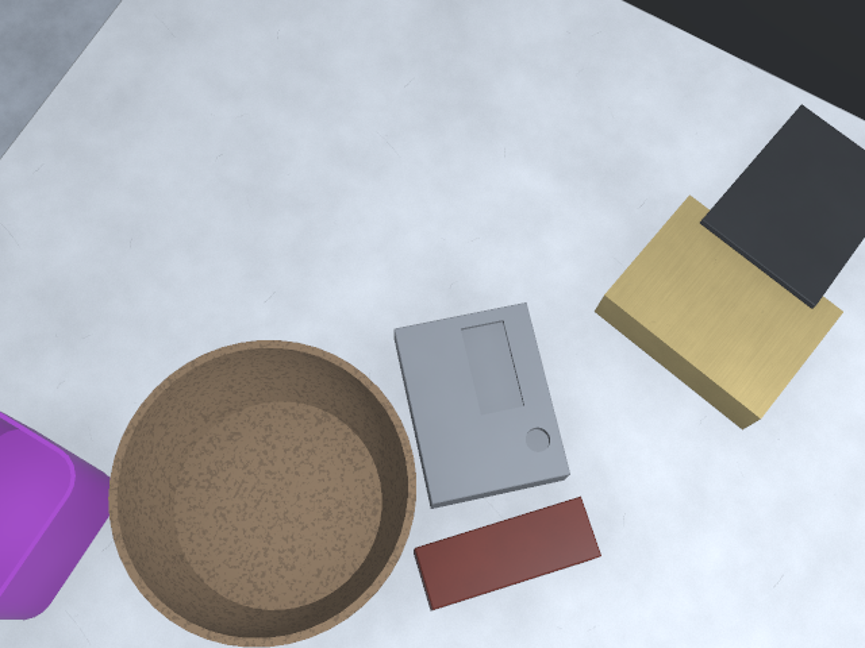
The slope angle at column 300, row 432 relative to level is 0 degrees.
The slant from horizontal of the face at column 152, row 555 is 77 degrees.
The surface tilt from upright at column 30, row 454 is 90 degrees.
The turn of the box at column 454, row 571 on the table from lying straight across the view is 17 degrees.
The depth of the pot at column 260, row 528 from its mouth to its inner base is 0.07 meters.
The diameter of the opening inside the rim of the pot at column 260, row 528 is 0.15 meters.
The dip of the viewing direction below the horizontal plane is 73 degrees.
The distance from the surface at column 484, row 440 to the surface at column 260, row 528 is 0.14 meters.
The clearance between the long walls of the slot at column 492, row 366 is 0.03 meters.
